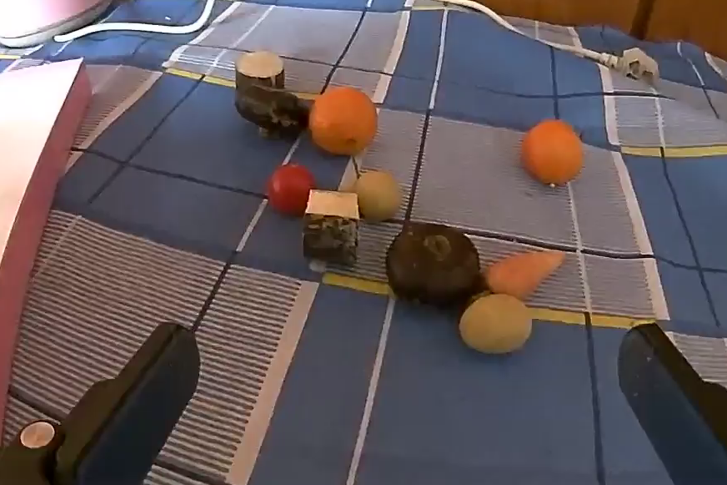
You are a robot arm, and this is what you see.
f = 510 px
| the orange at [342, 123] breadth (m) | 0.039 |
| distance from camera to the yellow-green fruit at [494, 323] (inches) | 7.8 |
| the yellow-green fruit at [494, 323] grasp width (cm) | 3.0 |
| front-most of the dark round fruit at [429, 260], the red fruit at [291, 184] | dark round fruit |
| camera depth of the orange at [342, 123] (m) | 0.289 |
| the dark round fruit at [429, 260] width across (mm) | 41 |
